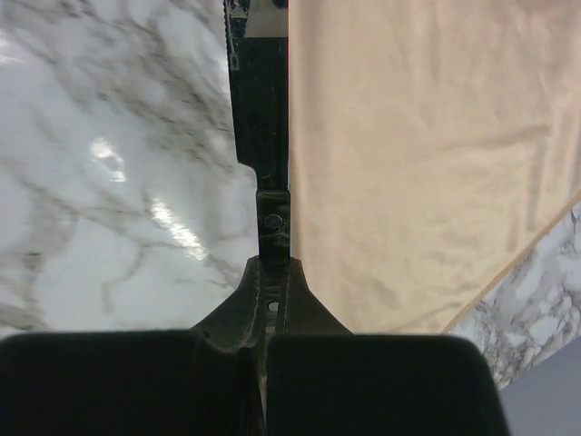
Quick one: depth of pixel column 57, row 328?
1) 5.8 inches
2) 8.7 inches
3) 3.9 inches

2)

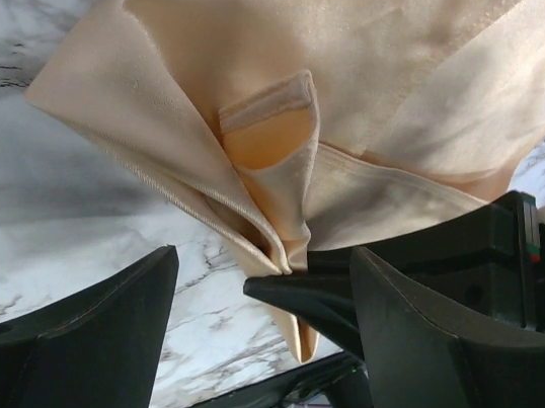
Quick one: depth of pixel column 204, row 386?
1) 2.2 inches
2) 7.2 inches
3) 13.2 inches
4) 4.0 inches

3)

